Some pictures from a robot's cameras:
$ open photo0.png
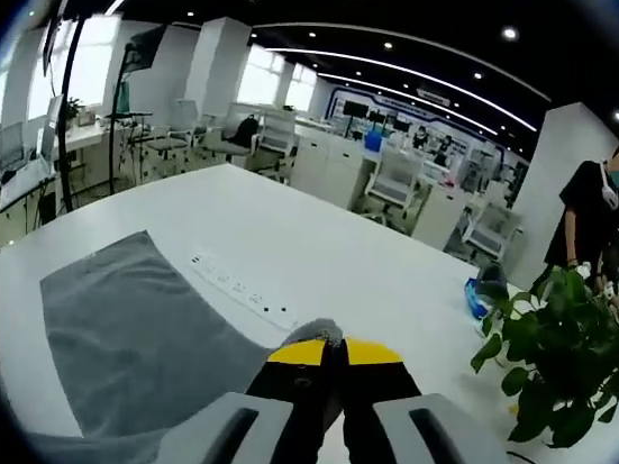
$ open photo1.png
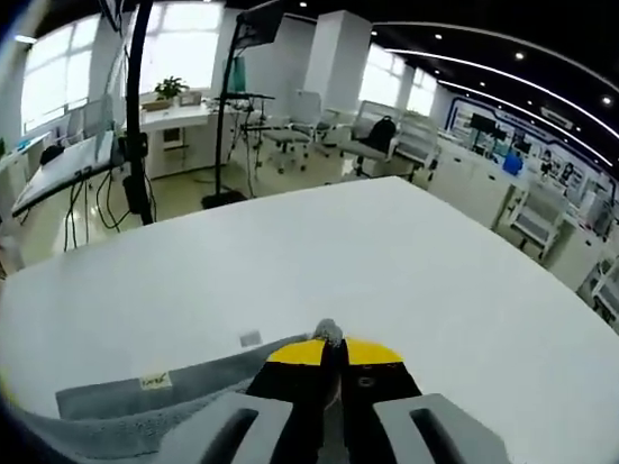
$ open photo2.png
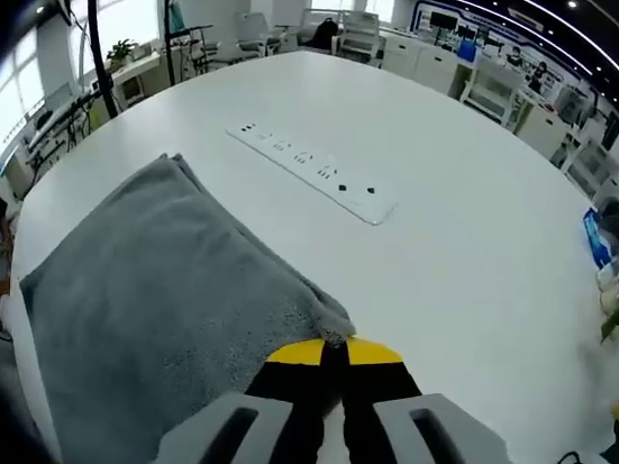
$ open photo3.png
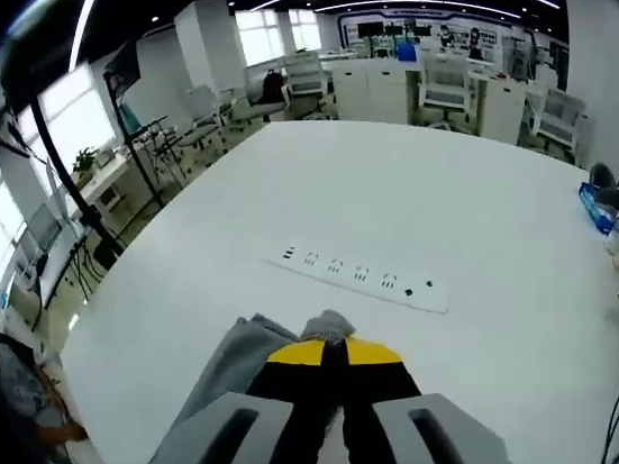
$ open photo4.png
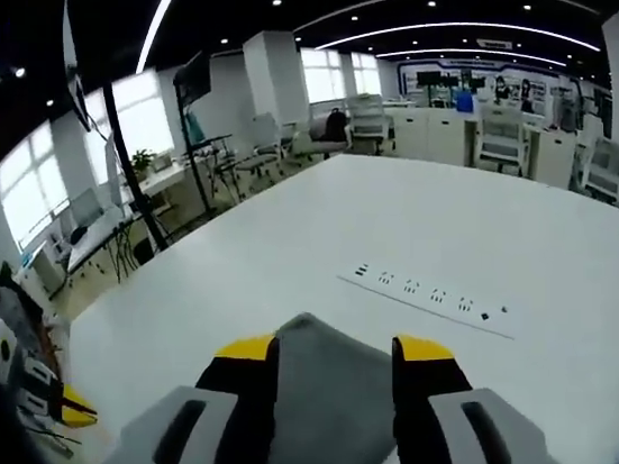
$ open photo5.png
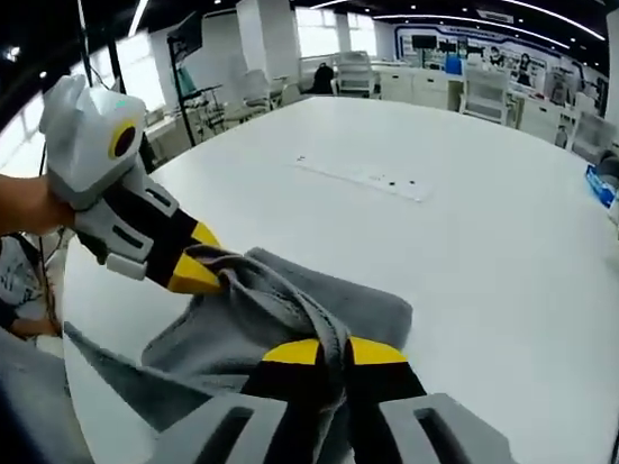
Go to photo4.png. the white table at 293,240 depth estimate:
48.1 centimetres.
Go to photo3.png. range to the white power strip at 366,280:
33.0 centimetres.
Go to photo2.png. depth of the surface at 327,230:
23.6 centimetres.
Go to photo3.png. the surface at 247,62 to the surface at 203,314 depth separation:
391.2 centimetres.
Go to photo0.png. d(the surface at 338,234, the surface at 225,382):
56.1 centimetres.
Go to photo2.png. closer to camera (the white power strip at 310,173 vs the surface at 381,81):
The white power strip at 310,173.
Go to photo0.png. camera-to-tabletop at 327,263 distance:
60.2 centimetres.
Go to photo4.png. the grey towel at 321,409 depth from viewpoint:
18.3 centimetres.
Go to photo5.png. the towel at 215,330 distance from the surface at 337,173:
32.0 centimetres.
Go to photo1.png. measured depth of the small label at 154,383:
16.5 centimetres.
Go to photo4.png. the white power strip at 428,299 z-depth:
28.5 centimetres.
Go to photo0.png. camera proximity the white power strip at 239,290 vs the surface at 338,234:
The white power strip at 239,290.
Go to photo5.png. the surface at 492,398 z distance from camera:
11.1 centimetres.
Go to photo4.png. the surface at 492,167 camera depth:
207.9 centimetres.
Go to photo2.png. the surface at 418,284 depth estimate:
20.1 centimetres.
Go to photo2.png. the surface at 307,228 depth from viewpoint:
23.7 centimetres.
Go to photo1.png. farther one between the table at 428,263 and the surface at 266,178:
The surface at 266,178.
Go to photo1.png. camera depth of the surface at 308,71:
353.6 centimetres.
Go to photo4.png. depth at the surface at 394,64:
555.0 centimetres.
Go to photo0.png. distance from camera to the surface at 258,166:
326.3 centimetres.
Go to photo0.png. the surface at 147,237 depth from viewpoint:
49.7 centimetres.
